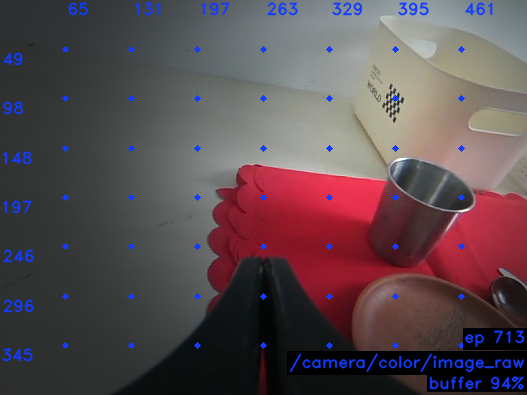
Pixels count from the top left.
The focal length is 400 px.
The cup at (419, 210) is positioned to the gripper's right.
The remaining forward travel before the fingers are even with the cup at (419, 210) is 20 cm.
